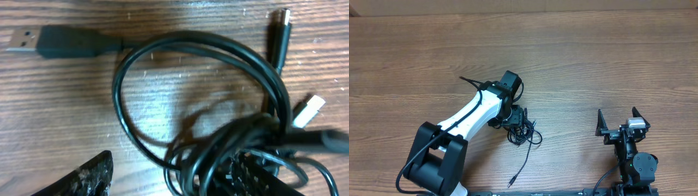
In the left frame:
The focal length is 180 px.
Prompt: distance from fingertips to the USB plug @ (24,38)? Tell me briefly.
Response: About 9.8 centimeters.

